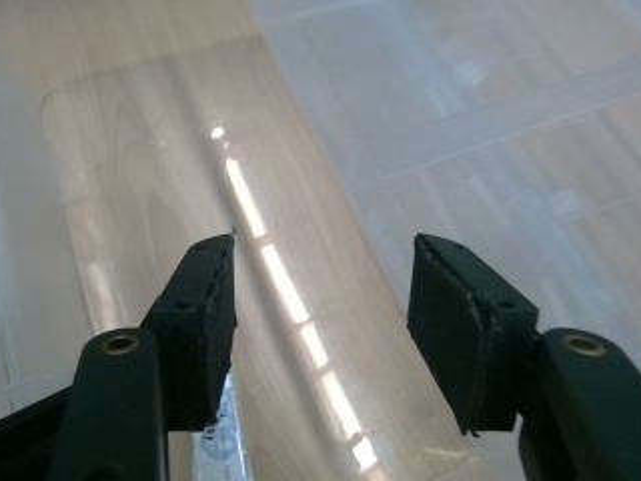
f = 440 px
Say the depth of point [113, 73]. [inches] Looks like 11.2 in.
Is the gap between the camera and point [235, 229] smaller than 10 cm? no
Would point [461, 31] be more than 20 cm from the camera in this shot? yes
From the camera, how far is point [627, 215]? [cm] Close to 29.6 cm.
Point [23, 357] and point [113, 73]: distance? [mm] Approximately 190 mm.
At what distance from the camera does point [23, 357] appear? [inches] Depth: 8.2 in.
